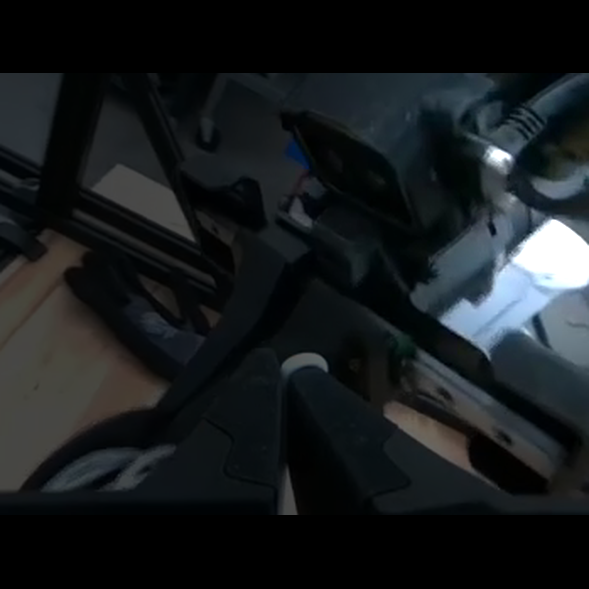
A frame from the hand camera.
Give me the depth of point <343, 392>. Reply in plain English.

Somewhere near 3.5 inches.

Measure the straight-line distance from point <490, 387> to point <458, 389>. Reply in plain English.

I'd say 0.4 inches.

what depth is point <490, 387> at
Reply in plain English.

6.5 inches from the camera.

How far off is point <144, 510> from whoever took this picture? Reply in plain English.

I'd estimate 1.3 inches.

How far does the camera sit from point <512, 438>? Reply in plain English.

It's 6.3 inches away.

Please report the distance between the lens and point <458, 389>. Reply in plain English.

Depth: 6.7 inches.

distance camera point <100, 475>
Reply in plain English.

The camera is 5.9 inches from point <100, 475>.

